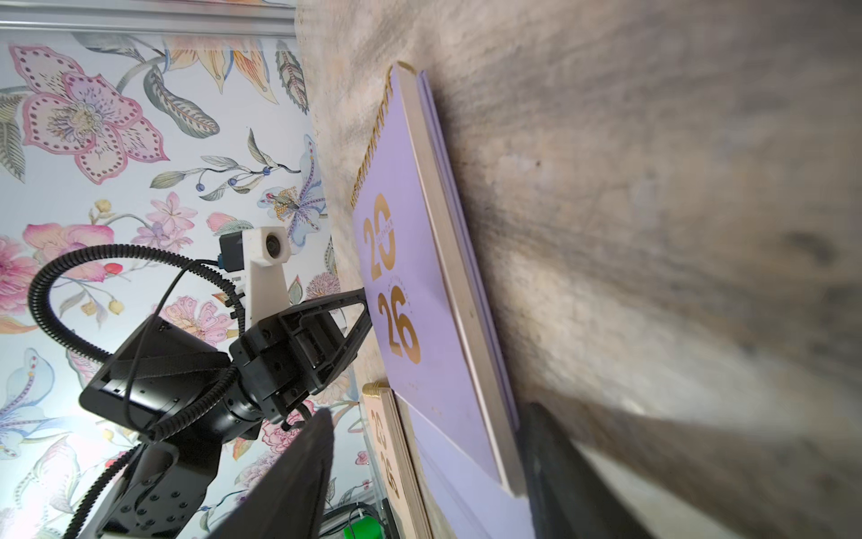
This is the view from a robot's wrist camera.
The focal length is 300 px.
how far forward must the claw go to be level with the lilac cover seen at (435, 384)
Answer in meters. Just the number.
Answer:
0.028
